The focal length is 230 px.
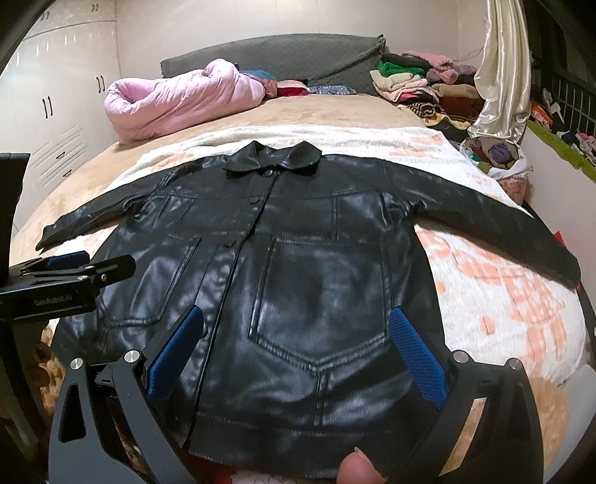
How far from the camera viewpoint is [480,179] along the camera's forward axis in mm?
420

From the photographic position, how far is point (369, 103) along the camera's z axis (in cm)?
119.9

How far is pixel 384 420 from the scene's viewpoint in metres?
0.129

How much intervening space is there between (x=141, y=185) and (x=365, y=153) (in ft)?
1.750

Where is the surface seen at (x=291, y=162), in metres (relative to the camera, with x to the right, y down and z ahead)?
(-0.013, -0.156, 0.430)

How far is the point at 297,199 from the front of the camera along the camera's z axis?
0.358 metres

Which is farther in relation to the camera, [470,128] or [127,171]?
[470,128]

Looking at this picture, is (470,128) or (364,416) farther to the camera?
(470,128)

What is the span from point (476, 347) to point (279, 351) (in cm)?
20.0

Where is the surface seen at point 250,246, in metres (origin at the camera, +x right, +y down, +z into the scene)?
(-0.057, 0.005, 0.271)

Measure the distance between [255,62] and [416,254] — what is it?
218.8cm

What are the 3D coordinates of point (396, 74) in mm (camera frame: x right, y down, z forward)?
(730, -1234, 1238)

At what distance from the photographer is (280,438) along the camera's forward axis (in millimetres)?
126

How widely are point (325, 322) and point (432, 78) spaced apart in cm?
189.5

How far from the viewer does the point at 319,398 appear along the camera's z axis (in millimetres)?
151

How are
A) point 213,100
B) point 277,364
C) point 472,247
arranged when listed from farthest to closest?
point 213,100 → point 472,247 → point 277,364

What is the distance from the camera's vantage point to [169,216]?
34.2 centimetres

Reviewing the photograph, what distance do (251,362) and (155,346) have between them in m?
0.124

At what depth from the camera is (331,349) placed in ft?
0.592

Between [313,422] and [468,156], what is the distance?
168.1 cm

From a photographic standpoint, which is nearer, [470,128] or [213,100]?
[213,100]

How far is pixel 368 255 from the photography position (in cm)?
25.4

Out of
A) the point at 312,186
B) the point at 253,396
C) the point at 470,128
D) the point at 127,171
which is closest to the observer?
the point at 253,396
